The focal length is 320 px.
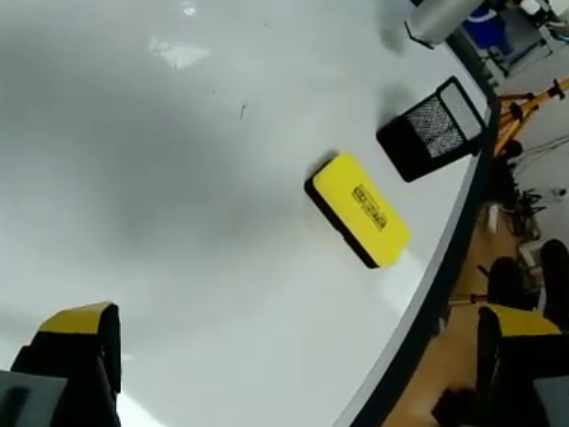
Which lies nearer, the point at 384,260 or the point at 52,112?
the point at 52,112

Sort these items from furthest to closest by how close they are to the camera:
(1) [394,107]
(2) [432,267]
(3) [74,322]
(1) [394,107]
(2) [432,267]
(3) [74,322]

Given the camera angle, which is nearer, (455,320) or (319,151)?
(319,151)

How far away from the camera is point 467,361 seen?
4.878 feet

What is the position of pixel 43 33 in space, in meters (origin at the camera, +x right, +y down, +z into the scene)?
(-0.227, -0.154, 0.194)

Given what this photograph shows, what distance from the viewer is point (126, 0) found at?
0.24 metres

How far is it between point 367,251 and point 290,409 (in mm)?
153

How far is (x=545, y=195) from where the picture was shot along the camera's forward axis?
84.60 inches

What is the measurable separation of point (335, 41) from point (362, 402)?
0.42m

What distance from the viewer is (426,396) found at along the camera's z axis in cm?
129.5

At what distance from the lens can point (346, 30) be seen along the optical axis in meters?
0.38

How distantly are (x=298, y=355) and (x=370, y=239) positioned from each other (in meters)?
0.12

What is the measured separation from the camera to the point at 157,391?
0.19m

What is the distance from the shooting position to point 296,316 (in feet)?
0.83

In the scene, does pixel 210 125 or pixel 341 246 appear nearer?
pixel 210 125

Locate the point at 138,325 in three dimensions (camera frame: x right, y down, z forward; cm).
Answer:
(-10.1, 8.0, 19.6)

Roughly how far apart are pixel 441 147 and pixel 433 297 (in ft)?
0.57

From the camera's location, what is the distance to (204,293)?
0.22 metres

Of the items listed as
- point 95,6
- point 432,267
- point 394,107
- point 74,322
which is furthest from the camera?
point 394,107

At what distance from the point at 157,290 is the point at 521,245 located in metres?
2.75

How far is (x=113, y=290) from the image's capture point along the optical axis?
0.635ft

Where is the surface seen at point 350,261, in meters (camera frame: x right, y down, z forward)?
(0.061, 0.046, 0.291)

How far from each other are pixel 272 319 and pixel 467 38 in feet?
6.36
